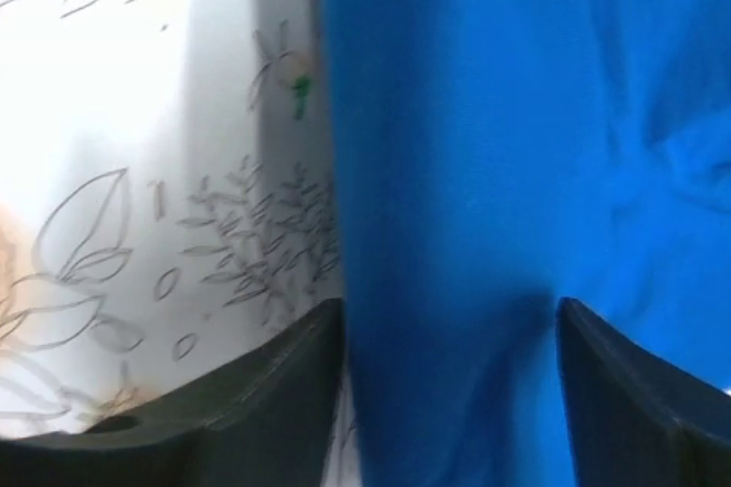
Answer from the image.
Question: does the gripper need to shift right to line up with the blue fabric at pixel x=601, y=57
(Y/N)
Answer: Y.

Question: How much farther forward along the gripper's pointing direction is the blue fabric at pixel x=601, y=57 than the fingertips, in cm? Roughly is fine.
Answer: 8

